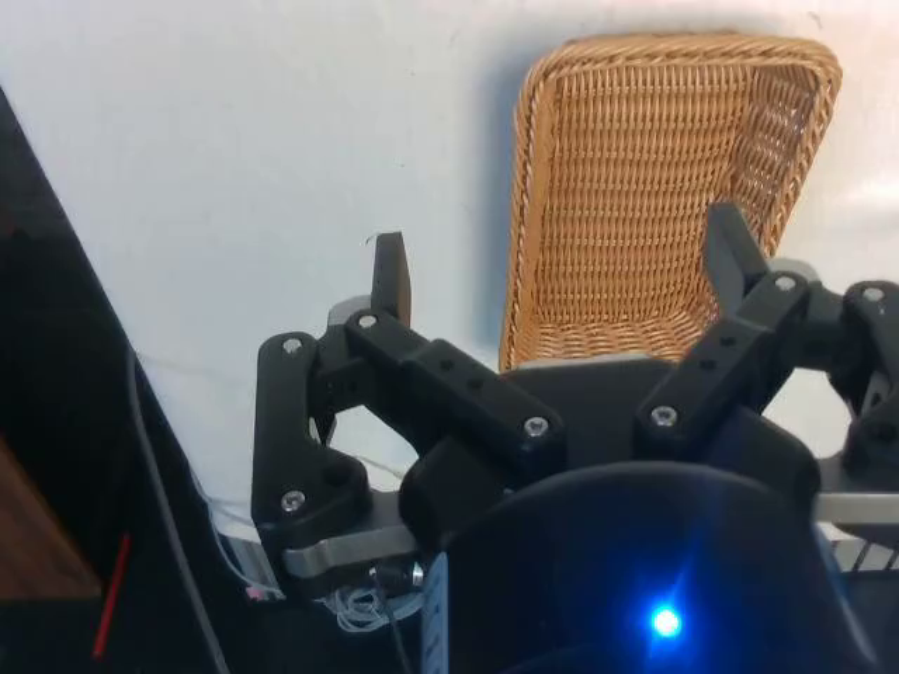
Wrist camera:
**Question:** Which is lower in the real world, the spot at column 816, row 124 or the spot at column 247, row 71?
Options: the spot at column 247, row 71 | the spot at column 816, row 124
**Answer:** the spot at column 247, row 71

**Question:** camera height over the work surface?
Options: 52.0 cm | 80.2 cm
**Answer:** 52.0 cm

